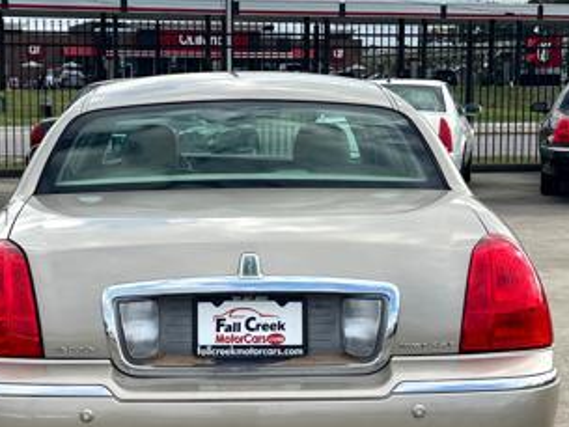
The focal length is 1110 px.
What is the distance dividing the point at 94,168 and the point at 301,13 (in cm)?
3190

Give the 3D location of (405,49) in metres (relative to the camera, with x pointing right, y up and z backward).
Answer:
(2.05, 2.78, -18.93)

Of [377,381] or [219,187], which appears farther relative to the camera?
[219,187]

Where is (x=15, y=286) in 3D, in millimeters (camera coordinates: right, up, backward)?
(-724, -196, -2952)

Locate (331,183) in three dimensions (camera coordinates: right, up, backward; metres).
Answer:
(0.15, 0.10, -3.67)

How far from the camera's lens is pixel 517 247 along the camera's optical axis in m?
3.18

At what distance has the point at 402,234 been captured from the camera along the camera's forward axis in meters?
3.05

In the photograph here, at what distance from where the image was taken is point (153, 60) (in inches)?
791

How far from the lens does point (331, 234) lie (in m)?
3.00

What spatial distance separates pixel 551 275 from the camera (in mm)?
8213

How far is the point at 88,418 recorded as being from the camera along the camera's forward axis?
284cm

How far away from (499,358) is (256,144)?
55.2 inches

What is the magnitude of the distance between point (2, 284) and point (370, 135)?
1572mm

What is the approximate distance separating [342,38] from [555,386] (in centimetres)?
1650

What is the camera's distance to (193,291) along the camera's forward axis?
288cm

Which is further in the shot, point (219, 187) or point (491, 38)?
point (491, 38)

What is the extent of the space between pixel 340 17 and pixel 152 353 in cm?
3293

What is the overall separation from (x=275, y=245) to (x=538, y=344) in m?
0.78

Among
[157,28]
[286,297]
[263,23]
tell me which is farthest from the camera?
[263,23]

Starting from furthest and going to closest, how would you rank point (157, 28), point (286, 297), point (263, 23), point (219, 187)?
point (263, 23) → point (157, 28) → point (219, 187) → point (286, 297)

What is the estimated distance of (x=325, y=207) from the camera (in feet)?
10.7

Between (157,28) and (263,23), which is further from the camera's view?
(263,23)

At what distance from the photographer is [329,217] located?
10.3 feet
